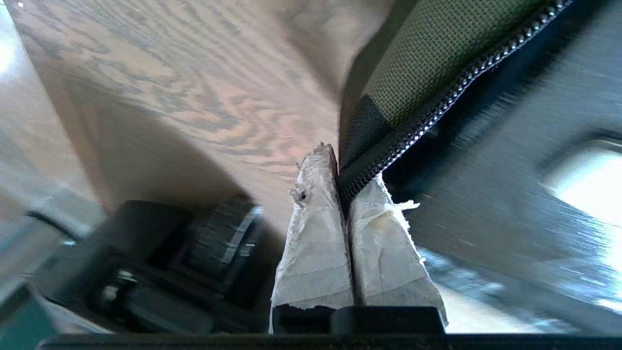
Operator: Say the depth of the surface at (164, 146). Measure in inches.
Robot: 20.1
Operator: what is distance between the surface at (31, 127) and the surface at (164, 146)
Measure in inches.
Robot: 13.6
Operator: How far back from the lens is the surface at (212, 320)? Measure in inches.
Robot: 14.8
Operator: Taking 9.3 in as the threshold, is the surface at (188, 19) beyond it from the camera?
Robot: yes
Operator: Would you say the surface at (142, 232) sits under 40 in away from the camera?
Robot: yes
